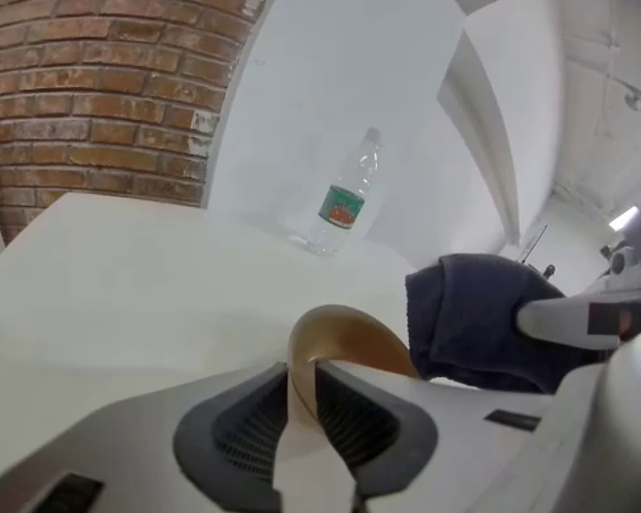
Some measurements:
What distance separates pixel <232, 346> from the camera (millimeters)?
About 143mm.
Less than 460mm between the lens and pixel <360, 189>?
yes
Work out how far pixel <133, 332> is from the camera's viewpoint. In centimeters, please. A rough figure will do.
It's roughly 10cm from the lens.
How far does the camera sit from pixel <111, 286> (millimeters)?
It's about 117mm away.
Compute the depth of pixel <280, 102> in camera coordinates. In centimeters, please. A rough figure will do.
About 27cm.
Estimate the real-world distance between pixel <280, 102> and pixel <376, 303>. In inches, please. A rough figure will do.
roughly 14in
